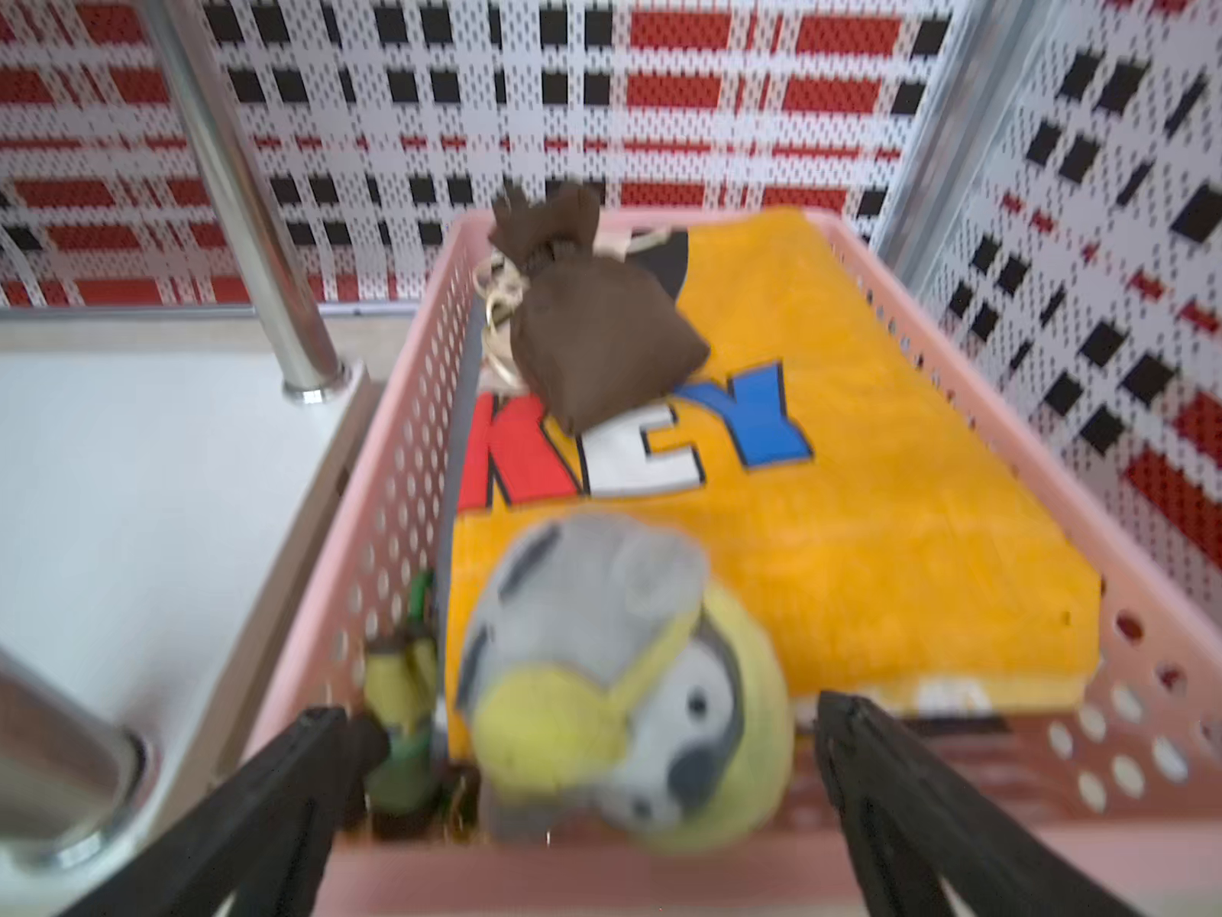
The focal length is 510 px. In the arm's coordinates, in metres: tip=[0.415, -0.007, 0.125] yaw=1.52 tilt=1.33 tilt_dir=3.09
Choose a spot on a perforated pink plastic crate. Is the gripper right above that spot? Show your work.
Perforated pink plastic crate: pixel (398, 444)
Spot straight below the gripper: (582, 753)
Error right in the image ≈ -0.074 m
Error up in the image ≈ 0.119 m
Image right, in the arm's axes = (cos(yaw), sin(yaw)) = (cos(1.52), sin(1.52)) = (0.051, 0.999)
Image up, in the arm's axes = (-sin(yaw), cos(yaw)) = (-0.999, 0.051)
Move = error right × image right + error up × image up = -0.074 × (0.051, 0.999) + 0.119 × (-0.999, 0.051) = (-0.123, -0.068) m
New position = tip + move = (0.415, -0.007) + (-0.123, -0.068) = (0.292, -0.075) m
Distance to move = √((-0.123)² + (-0.068)²) = 0.141 m
Lined up (within 0.02 m)? 0.141 ≥ 0.02, so no
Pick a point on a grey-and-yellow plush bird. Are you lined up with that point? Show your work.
Grey-and-yellow plush bird: pixel (638, 684)
Spot straight below the gripper: (582, 753)
Error right in the image ≈ 0.011 m
Error up in the image ≈ 0.011 m
Image right, in the arm's axes = (cos(yaw), sin(yaw)) = (cos(1.52), sin(1.52)) = (0.051, 0.999)
Image up, in the arm's axes = (-sin(yaw), cos(yaw)) = (-0.999, 0.051)
Move = error right × image right + error up × image up = 0.011 × (0.051, 0.999) + 0.011 × (-0.999, 0.051) = (-0.010, 0.012) m
New position = tip + move = (0.415, -0.007) + (-0.010, 0.012) = (0.405, 0.005) m
Distance to move = √((-0.010)² + 0.012²) = 0.016 m
Lined up (within 0.02 m)? 0.016 < 0.02, so yes
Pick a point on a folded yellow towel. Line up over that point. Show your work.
Folded yellow towel: pixel (835, 492)
Spot straight below the gripper: (582, 753)
Error right in the image ≈ 0.090 m
Error up in the image ≈ 0.093 m
Image right, in the arm's axes = (cos(yaw), sin(yaw)) = (cos(1.52), sin(1.52)) = (0.051, 0.999)
Image up, in the arm's axes = (-sin(yaw), cos(yaw)) = (-0.999, 0.051)
Move = error right × image right + error up × image up = 0.090 × (0.051, 0.999) + 0.093 × (-0.999, 0.051) = (-0.088, 0.095) m
New position = tip + move = (0.415, -0.007) + (-0.088, 0.095) = (0.327, 0.088) m
Distance to move = √((-0.088)² + 0.095²) = 0.129 m
Lined up to begin with (within 0.02 m)? 0.129 ≥ 0.02, so no
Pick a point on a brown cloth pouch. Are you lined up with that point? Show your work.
Brown cloth pouch: pixel (598, 332)
Spot straight below the gripper: (582, 753)
Error right in the image ≈ 0.006 m
Error up in the image ≈ 0.152 m
Image right, in the arm's axes = (cos(yaw), sin(yaw)) = (cos(1.52), sin(1.52)) = (0.051, 0.999)
Image up, in the arm's axes = (-sin(yaw), cos(yaw)) = (-0.999, 0.051)
Move = error right × image right + error up × image up = 0.006 × (0.051, 0.999) + 0.152 × (-0.999, 0.051) = (-0.152, 0.014) m
New position = tip + move = (0.415, -0.007) + (-0.152, 0.014) = (0.263, 0.007) m
Distance to move = √((-0.152)² + 0.014²) = 0.153 m
Lined up (within 0.02 m)? 0.153 ≥ 0.02, so no
